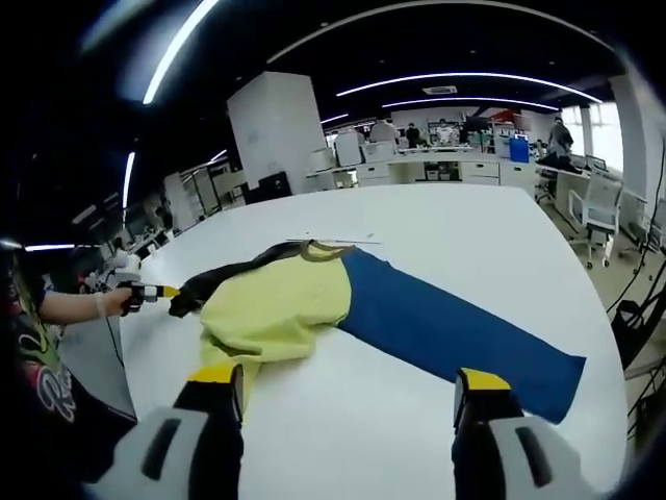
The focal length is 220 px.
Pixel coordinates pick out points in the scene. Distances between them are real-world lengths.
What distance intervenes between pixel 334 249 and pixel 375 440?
38.3 cm

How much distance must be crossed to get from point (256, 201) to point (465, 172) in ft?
8.600

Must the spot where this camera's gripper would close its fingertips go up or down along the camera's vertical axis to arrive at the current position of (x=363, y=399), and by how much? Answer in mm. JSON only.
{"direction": "down", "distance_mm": 74}

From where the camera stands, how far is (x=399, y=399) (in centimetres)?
17.6

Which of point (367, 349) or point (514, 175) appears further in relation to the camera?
point (514, 175)

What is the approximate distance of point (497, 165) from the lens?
1.513 m

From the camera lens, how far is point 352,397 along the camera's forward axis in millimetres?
189

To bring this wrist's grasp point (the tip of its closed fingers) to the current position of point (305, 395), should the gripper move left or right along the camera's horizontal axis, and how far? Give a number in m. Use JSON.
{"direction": "left", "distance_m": 0.053}

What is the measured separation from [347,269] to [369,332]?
157 mm

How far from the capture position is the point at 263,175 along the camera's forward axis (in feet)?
8.958

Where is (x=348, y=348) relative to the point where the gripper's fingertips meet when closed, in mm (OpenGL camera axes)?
(-8, -41, -118)

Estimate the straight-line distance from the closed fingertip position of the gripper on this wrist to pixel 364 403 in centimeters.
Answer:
9.3

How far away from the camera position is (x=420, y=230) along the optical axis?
48.3cm

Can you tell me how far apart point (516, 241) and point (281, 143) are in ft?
9.365

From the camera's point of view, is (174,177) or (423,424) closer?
(423,424)

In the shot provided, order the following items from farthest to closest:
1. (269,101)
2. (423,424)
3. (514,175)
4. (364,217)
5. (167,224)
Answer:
(167,224), (269,101), (514,175), (364,217), (423,424)

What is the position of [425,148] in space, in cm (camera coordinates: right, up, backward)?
(172.6, 256.1, -404.5)

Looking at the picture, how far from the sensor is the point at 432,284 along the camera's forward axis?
1.020ft

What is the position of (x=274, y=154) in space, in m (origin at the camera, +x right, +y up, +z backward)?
(-0.942, 1.479, -2.525)

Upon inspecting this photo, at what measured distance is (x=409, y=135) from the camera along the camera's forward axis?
4.493 meters

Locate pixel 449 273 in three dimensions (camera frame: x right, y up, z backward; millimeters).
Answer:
(165, -11, -323)

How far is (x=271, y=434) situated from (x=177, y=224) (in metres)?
6.315

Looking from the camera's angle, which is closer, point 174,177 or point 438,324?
point 438,324

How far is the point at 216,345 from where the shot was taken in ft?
0.894

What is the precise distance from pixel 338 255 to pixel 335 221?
251mm

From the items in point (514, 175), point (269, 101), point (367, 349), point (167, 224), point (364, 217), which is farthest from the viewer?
point (167, 224)

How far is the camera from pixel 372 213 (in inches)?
25.97
